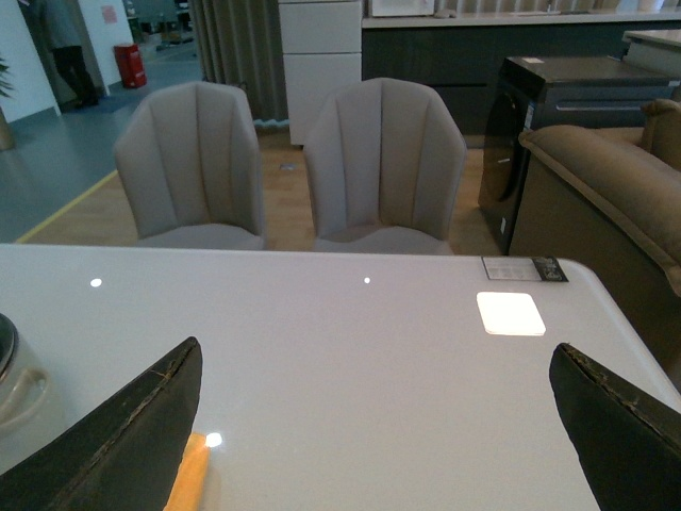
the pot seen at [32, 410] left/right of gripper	left
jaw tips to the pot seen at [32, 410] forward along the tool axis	7.0 inches
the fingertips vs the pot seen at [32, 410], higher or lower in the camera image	higher
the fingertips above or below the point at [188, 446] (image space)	above
